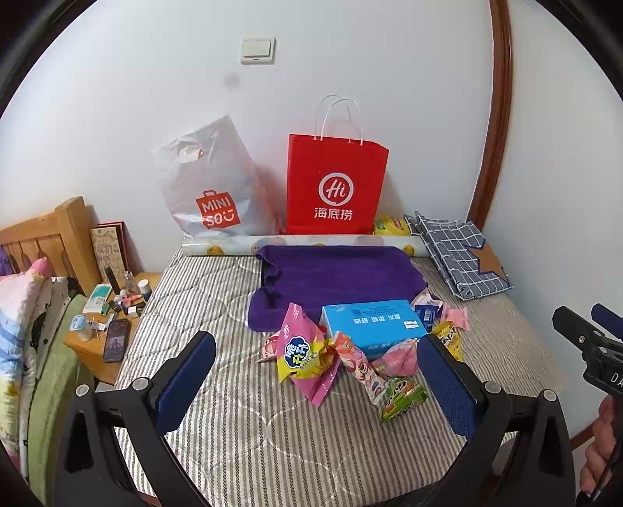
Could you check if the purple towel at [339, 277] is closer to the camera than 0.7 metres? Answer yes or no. yes
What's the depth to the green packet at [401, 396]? 0.26 metres
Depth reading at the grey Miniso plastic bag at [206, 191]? 0.47 metres
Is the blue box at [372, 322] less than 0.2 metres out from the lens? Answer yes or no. no
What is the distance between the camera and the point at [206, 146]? 0.39 metres
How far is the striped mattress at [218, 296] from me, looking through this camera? 0.44 metres
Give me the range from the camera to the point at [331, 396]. 0.30 metres
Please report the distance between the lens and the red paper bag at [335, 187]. 0.56 metres
